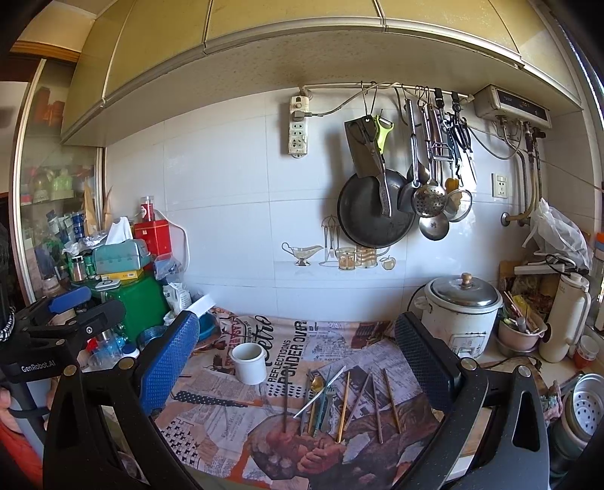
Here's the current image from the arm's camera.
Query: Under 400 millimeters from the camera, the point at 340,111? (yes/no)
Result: no
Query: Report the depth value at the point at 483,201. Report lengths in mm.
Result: ~598 millimeters
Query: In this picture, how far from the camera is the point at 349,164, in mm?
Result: ~664 millimeters
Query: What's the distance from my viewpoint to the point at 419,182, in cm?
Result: ~56.0 centimeters
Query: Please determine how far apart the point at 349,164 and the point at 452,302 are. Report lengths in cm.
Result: ~49.2 centimeters
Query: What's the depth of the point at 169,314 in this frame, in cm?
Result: ~71.4 centimeters
